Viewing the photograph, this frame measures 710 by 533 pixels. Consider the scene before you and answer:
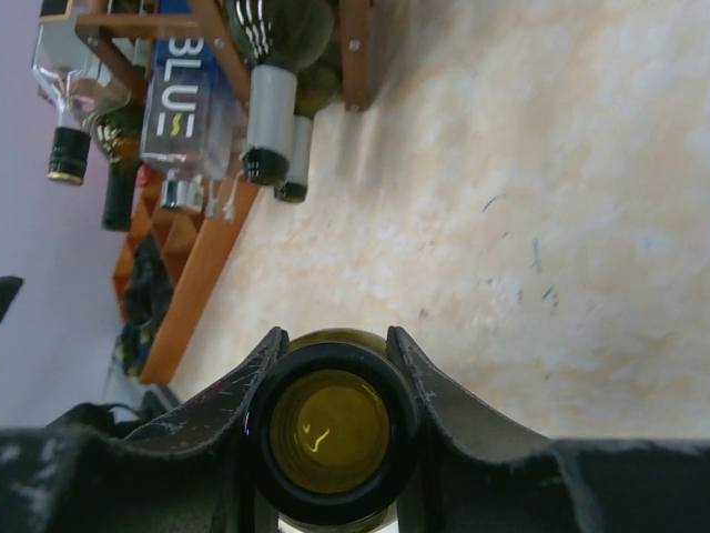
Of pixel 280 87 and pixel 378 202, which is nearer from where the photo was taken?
pixel 280 87

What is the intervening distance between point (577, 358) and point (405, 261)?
160 millimetres

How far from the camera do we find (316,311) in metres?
0.49

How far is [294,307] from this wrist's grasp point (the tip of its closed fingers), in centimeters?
37.3

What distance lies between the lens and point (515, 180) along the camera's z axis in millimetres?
340

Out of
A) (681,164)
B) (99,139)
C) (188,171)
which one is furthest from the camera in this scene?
(99,139)

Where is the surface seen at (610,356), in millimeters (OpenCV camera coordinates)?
(149, 53, 278)

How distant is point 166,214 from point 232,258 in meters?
0.17

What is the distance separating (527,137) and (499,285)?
10.7 cm

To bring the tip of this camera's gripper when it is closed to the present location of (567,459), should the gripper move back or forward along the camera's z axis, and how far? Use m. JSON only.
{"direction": "back", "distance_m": 0.115}

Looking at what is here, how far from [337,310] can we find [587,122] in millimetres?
265

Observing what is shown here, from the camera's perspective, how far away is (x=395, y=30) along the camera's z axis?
45.6 cm

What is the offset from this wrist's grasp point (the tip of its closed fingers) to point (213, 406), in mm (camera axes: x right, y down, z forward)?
(-21, 3, -64)

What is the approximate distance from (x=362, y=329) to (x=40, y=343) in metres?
0.71

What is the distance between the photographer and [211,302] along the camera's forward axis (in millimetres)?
659

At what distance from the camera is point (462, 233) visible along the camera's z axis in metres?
0.37

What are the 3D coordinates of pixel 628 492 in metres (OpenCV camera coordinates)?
(0.018, 0.015, 0.032)

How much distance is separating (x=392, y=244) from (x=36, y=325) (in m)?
0.74

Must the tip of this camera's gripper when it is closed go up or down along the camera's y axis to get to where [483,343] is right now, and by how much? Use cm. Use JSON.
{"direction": "down", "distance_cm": 3.3}

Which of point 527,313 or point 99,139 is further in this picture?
point 99,139

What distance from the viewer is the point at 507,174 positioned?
0.35 meters

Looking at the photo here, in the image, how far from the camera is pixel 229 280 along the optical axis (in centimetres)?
63.2

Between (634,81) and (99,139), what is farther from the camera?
(99,139)

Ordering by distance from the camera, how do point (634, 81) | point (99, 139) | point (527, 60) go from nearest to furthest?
1. point (634, 81)
2. point (527, 60)
3. point (99, 139)

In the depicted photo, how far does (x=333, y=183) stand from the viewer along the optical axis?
1.621ft

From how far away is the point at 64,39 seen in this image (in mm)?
412

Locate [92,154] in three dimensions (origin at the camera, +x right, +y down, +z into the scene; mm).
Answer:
(-456, -193, 828)
